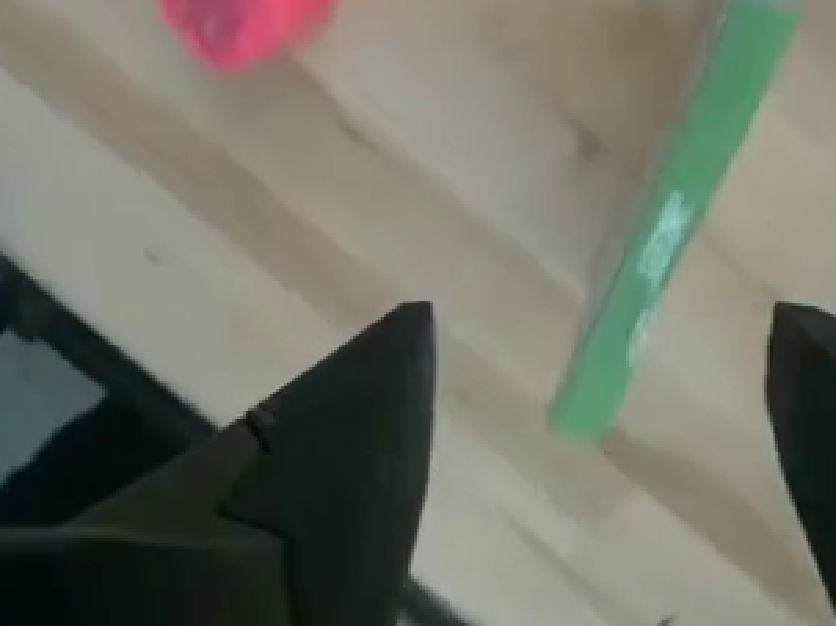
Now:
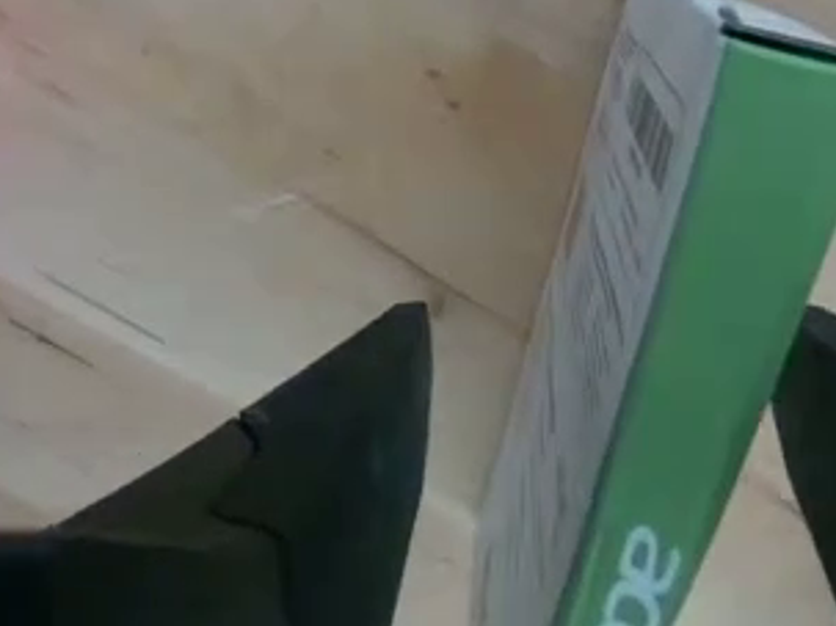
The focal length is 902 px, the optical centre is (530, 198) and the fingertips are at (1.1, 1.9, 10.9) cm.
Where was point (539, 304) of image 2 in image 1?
[645, 160]
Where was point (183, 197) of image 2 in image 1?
[453, 63]
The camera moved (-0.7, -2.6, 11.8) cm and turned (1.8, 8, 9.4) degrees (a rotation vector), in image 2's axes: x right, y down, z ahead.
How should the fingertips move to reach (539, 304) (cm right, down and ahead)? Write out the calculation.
Match in image 1: (645, 160)
Lens distortion: small
With the camera's turn undone = (645, 160) rotated by (-1.8, -8, -9.4) degrees = (514, 181)
Parallax in y = 181 - 304 = -123 px
Pixels from centre = 181 - 198 = -17 px
Depth = (focal length * move down - pixels from centre * move ahead) / parallax = (902 * (-2.6) - (-17) * 11.8) / (-123) = (-2345.2 - (-200.6)) / (-123) = -2144.6 / (-123) = 17.4 cm
Right of the camera = (x - centre x) * depth / focal length = (539 - 530) * 17.4 / 902 = 0.2 cm
Down from the camera = (y - centre y) * depth / focal length = (304 - 198) * 17.4 / 902 = 2.0 cm
From the fingertips = (right, down, depth) - fingertips = (0.2, 2.0, 17.4) - (1.1, 1.9, 10.9) = (-0.9, 0.1, 6.5) cm
Between the fingers? no
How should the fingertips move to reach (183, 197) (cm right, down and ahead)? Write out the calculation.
Match in image 1: (453, 63)
Lens distortion: small
With the camera's turn undone = (453, 63) rotated by (-1.8, -8, -9.4) degrees = (306, 114)
Parallax in x = 306 - 183 = 123 px
Pixels from centre = 306 - 530 = -224 px
Depth = (focal length * move right - pixels from centre * move ahead) / parallax = (902 * (-0.7) - (-224) * 11.8) / 123 = (-631.4 - (-2643.2)) / 123 = 2011.8 / 123 = 16.4 cm
Right of the camera = (x - centre x) * depth / focal length = (183 - 530) * 16.4 / 902 = -6.3 cm
Down from the camera = (y - centre y) * depth / focal length = (197 - 198) * 16.4 / 902 = 0.0 cm
From the fingertips = (right, down, depth) - fingertips = (-6.3, 0.0, 16.4) - (1.1, 1.9, 10.9) = (-7.4, -1.9, 5.5) cm
Between the fingers? no
